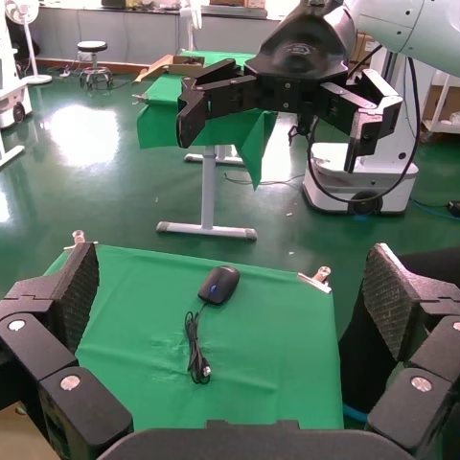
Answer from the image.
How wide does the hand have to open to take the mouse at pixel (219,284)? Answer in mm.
That'd be about 59 millimeters.
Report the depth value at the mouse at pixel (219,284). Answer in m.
Depth: 0.803 meters.
